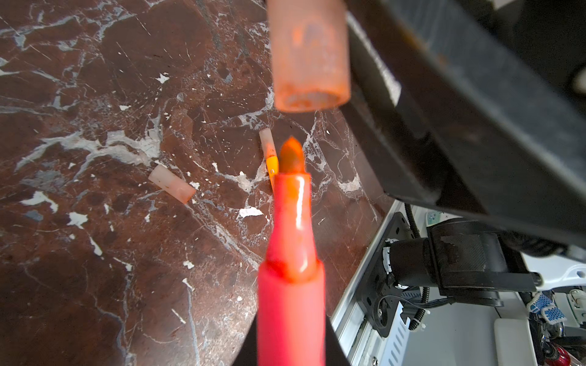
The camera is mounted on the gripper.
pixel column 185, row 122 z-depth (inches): 8.4
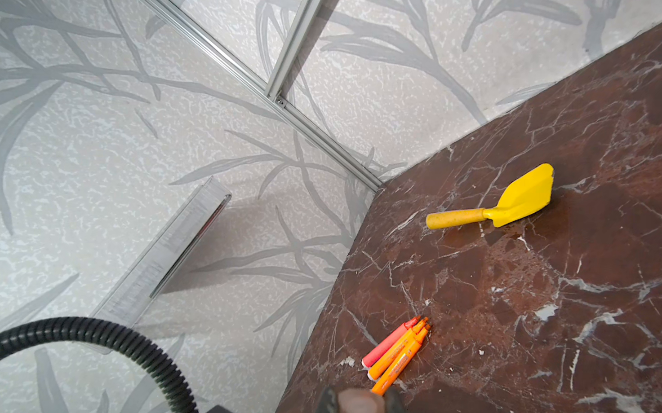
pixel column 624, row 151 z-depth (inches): 11.9
